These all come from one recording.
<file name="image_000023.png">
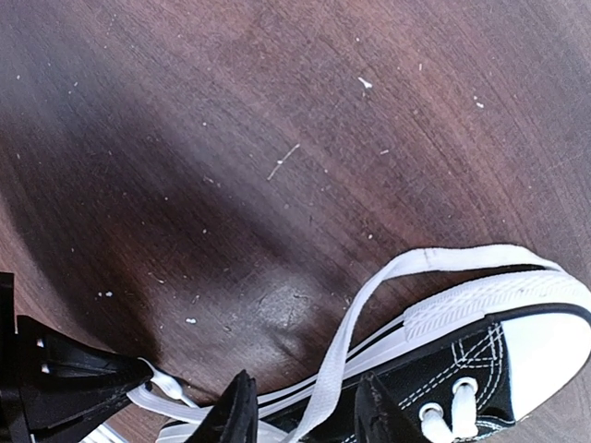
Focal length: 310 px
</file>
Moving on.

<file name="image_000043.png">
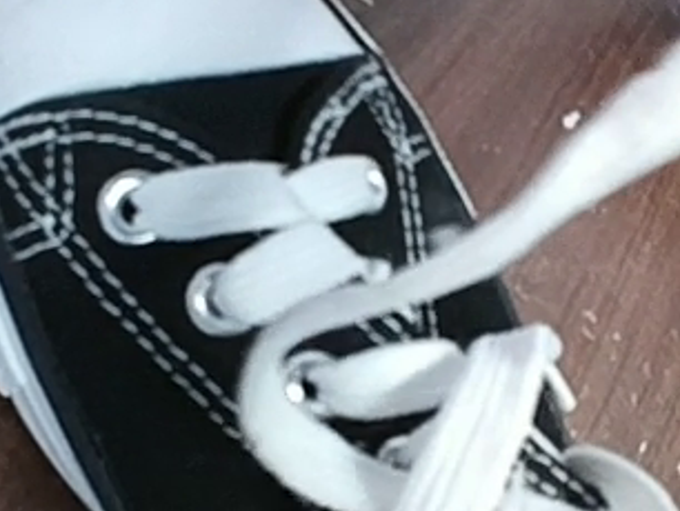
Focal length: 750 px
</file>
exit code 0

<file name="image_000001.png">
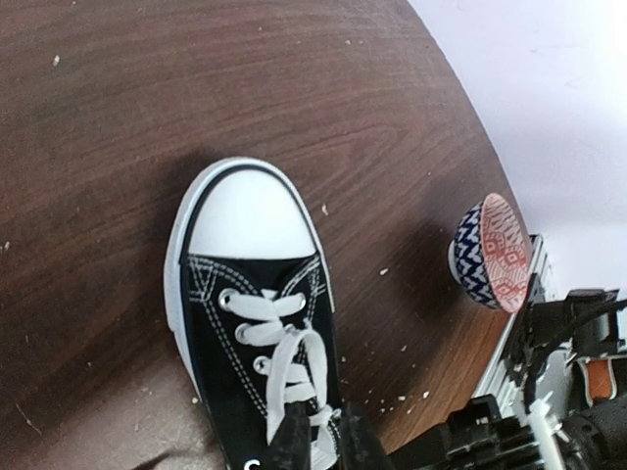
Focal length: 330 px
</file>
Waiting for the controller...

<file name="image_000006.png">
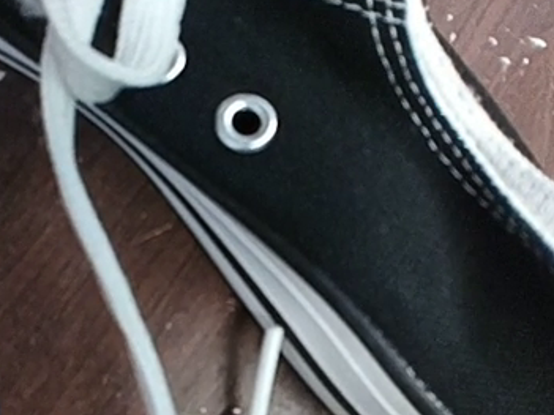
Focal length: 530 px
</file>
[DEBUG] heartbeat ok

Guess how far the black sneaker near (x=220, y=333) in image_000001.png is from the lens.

13.6 centimeters

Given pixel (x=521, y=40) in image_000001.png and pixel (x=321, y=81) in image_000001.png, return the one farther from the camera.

pixel (x=521, y=40) in image_000001.png

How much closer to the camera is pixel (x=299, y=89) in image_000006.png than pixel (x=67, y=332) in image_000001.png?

4.4 centimeters

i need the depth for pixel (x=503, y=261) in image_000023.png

11.9 centimeters

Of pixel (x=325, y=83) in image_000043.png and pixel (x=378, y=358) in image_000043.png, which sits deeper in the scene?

pixel (x=325, y=83) in image_000043.png

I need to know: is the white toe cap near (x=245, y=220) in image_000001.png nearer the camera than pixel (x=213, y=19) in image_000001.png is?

yep

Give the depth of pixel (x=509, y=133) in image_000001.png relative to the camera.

48.8 centimeters

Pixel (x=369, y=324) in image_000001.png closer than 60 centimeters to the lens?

yep

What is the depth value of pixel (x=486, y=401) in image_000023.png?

9.4 centimeters

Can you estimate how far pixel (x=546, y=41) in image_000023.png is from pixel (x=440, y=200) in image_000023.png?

9.3 centimeters

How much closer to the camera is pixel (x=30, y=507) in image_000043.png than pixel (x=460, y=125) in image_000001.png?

29.8 centimeters

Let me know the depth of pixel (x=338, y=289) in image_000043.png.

9.7 centimeters

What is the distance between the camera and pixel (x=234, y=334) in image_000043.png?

9.7 centimeters

